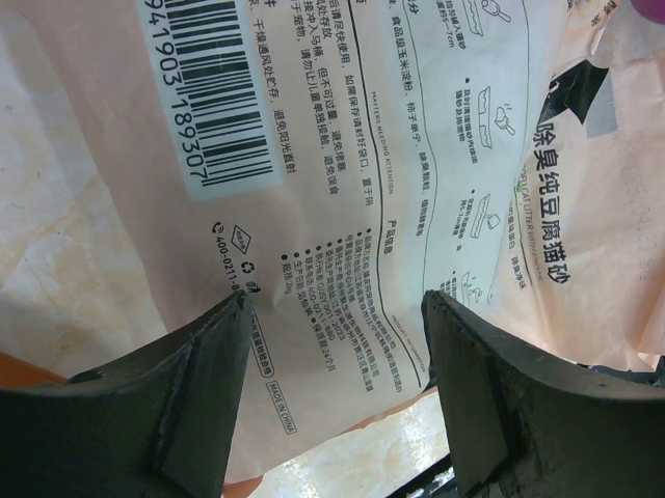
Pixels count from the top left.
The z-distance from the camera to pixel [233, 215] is 13.7 cm.
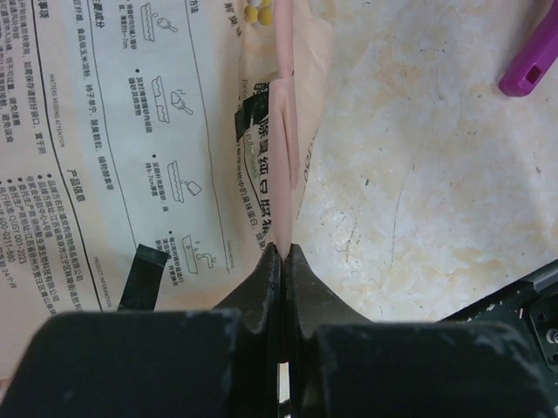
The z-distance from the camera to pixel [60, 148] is 17.0 cm.
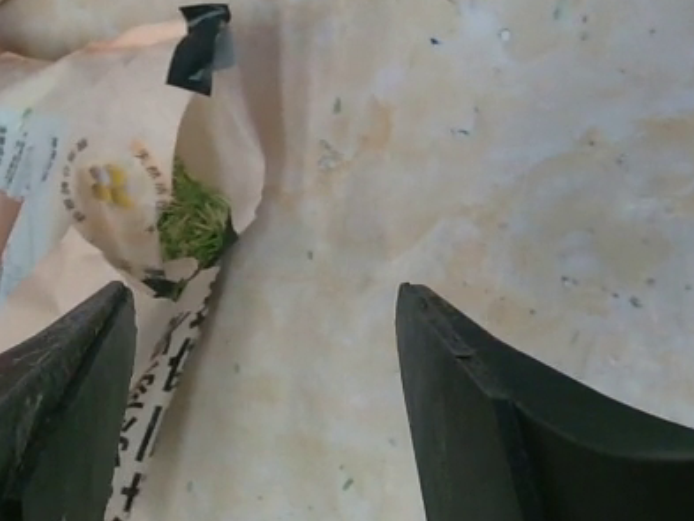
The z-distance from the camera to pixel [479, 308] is 24.6 cm.
